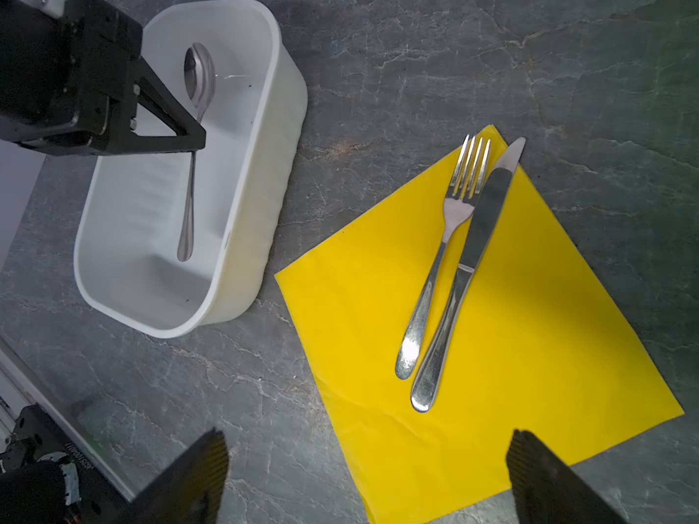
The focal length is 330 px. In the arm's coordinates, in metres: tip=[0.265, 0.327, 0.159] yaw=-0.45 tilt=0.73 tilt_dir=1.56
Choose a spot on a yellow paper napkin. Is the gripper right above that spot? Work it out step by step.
Yellow paper napkin: at (550, 369)
Spot straight below the gripper: (437, 376)
Gap right in the image ≈ 0.069 m
Gap up in the image ≈ 0.007 m
Image right, in the arm's axes = (cos(yaw), sin(yaw)) = (cos(-0.45), sin(-0.45)) = (0.900, -0.435)
Image up, in the arm's axes = (-sin(yaw), cos(yaw)) = (0.435, 0.900)
Move = gap right · image right + gap up · image up = 0.069 · (0.900, -0.435) + 0.007 · (0.435, 0.900) = (0.065, -0.024) m
Goal = tip + move = (0.265, 0.327) + (0.065, -0.024) = (0.330, 0.303) m
Distance to move = √(0.065² + (-0.024)²) = 0.069 m
Lined up (within 0.02 m)? 0.069 ≥ 0.02, so no
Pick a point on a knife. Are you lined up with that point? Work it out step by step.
Knife: at (487, 211)
Spot straight below the gripper: (437, 376)
Gap right in the image ≈ 0.039 m
Gap up in the image ≈ 0.105 m
Image right, in the arm's axes = (cos(yaw), sin(yaw)) = (cos(-0.45), sin(-0.45)) = (0.900, -0.435)
Image up, in the arm's axes = (-sin(yaw), cos(yaw)) = (0.435, 0.900)
Move = gap right · image right + gap up · image up = 0.039 · (0.900, -0.435) + 0.105 · (0.435, 0.900) = (0.081, 0.078) m
Goal = tip + move = (0.265, 0.327) + (0.081, 0.078) = (0.346, 0.405) m
Distance to move = √(0.081² + 0.078²) = 0.112 m
Lined up (within 0.02 m)? 0.112 ≥ 0.02, so no
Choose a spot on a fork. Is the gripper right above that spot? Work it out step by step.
Fork: at (467, 180)
Spot straight below the gripper: (437, 376)
Gap right in the image ≈ 0.027 m
Gap up in the image ≈ 0.128 m
Image right, in the arm's axes = (cos(yaw), sin(yaw)) = (cos(-0.45), sin(-0.45)) = (0.900, -0.435)
Image up, in the arm's axes = (-sin(yaw), cos(yaw)) = (0.435, 0.900)
Move = gap right · image right + gap up · image up = 0.027 · (0.900, -0.435) + 0.128 · (0.435, 0.900) = (0.080, 0.103) m
Goal = tip + move = (0.265, 0.327) + (0.080, 0.103) = (0.345, 0.430) m
Distance to move = √(0.080² + 0.103²) = 0.130 m
Lined up (within 0.02 m)? 0.130 ≥ 0.02, so no
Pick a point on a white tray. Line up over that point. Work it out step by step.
White tray: at (166, 295)
Spot straight below the gripper: (437, 376)
Gap right in the image ≈ -0.247 m
Gap up in the image ≈ 0.060 m
Image right, in the arm's axes = (cos(yaw), sin(yaw)) = (cos(-0.45), sin(-0.45)) = (0.900, -0.435)
Image up, in the arm's axes = (-sin(yaw), cos(yaw)) = (0.435, 0.900)
Move = gap right · image right + gap up · image up = -0.247 · (0.900, -0.435) + 0.060 · (0.435, 0.900) = (-0.196, 0.161) m
Goal = tip + move = (0.265, 0.327) + (-0.196, 0.161) = (0.069, 0.488) m
Distance to move = √((-0.196)² + 0.161²) = 0.254 m
Lined up before the move (within 0.02 m)? 0.254 ≥ 0.02, so no
